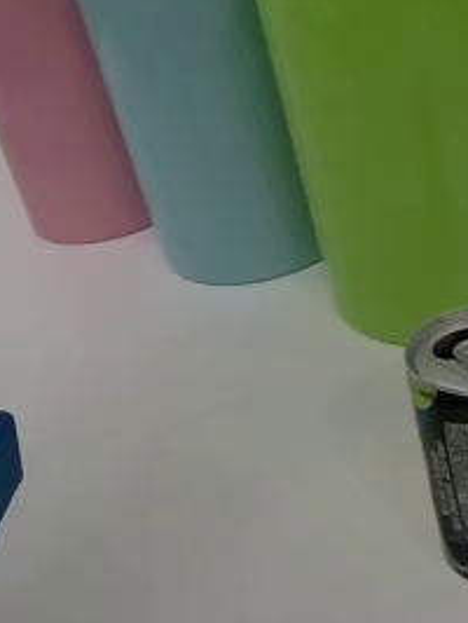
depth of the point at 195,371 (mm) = 569
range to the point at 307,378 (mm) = 533
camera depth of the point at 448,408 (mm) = 337
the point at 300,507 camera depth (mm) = 452
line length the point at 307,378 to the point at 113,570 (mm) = 149
